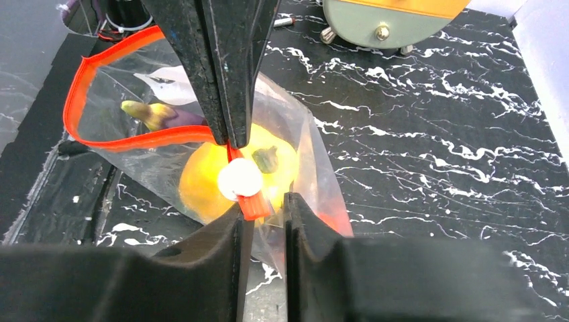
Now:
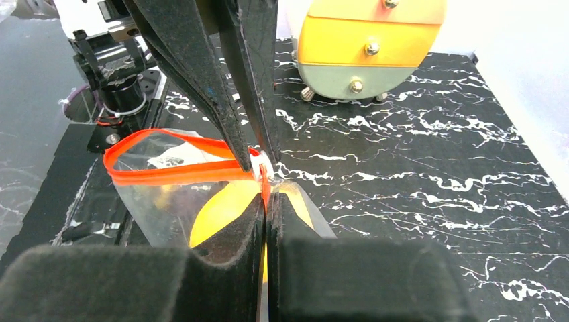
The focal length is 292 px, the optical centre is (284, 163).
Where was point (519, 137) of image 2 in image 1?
[541, 112]
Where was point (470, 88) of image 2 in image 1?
[501, 54]
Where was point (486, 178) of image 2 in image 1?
[498, 150]
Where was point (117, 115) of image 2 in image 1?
[120, 29]
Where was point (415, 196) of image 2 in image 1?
[423, 157]
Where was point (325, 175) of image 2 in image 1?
[335, 124]
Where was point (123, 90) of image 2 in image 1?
[127, 2]
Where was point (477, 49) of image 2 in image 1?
[518, 11]
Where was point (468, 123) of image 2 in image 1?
[491, 91]
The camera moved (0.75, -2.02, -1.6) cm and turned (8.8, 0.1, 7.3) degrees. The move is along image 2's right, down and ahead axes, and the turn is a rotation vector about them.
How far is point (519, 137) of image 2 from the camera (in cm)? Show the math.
Match in image 1: (541, 112)
Lens distortion: small
Without the rotation = (541, 112) rotated by (-8.8, -0.1, -7.3) degrees = (529, 126)
Shift in y = 126 − 137 = -11 px
Pixels from centre = 126 − 163 = -37 px
Depth = (focal length × move down − pixels from centre × move ahead) ÷ shift = (292 × (-2.02) − (-37) × (-1.6)) ÷ (-11) = (-589.84 − 59.2) ÷ (-11) = -649.04 ÷ (-11) = 59.0 cm
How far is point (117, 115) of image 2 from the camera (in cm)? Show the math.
Match in image 1: (120, 29)
Lens distortion: small
Without the rotation = (120, 29) rotated by (-8.8, -0.1, -7.3) degrees = (115, 100)
Shift in y = 100 − 115 = -15 px
Pixels from centre = 100 − 163 = -63 px
Depth = (focal length × move down − pixels from centre × move ahead) ÷ shift = (292 × (-2.02) − (-63) × (-1.6)) ÷ (-15) = (-589.84 − 100.8) ÷ (-15) = -690.64 ÷ (-15) = 46.0 cm
